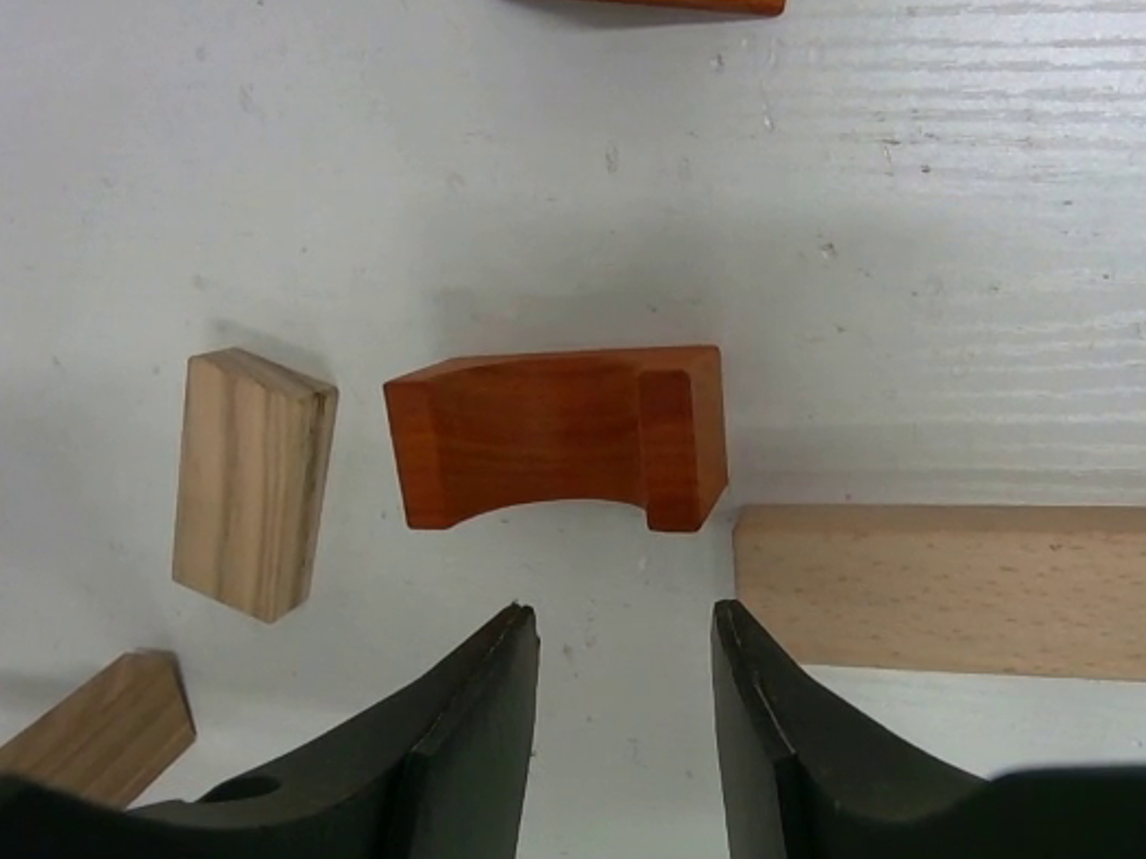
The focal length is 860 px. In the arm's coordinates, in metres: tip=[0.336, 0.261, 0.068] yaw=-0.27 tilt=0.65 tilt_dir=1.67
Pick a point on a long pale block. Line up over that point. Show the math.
Long pale block: at (1064, 591)
Spot straight below the gripper: (681, 546)
Offset right in the picture ≈ 0.076 m
Offset up in the picture ≈ 0.000 m
Picture right, in the arm's axes = (cos(yaw), sin(yaw)) = (cos(-0.27), sin(-0.27)) = (0.964, -0.267)
Picture up, in the arm's axes = (-sin(yaw), cos(yaw)) = (0.267, 0.964)
Move = offset right × picture right + offset up × picture up = 0.076 × (0.964, -0.267) + 0.000 × (0.267, 0.964) = (0.073, -0.020) m
New position = tip + move = (0.336, 0.261) + (0.073, -0.020) = (0.409, 0.241) m
Length of the move = √(0.073² + (-0.020)²) = 0.076 m
Lined up before moving (within 0.02 m)? 0.076 ≥ 0.02, so no
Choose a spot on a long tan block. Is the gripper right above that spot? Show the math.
Long tan block: at (114, 733)
Spot straight below the gripper: (681, 546)
Offset right in the picture ≈ -0.143 m
Offset up in the picture ≈ -0.054 m
Picture right, in the arm's axes = (cos(yaw), sin(yaw)) = (cos(-0.27), sin(-0.27)) = (0.964, -0.267)
Picture up, in the arm's axes = (-sin(yaw), cos(yaw)) = (0.267, 0.964)
Move = offset right × picture right + offset up × picture up = -0.143 × (0.964, -0.267) + (-0.054) × (0.267, 0.964) = (-0.152, -0.014) m
New position = tip + move = (0.336, 0.261) + (-0.152, -0.014) = (0.184, 0.247) m
Length of the move = √((-0.152)² + (-0.014)²) = 0.153 m
Lined up (within 0.02 m)? 0.153 ≥ 0.02, so no
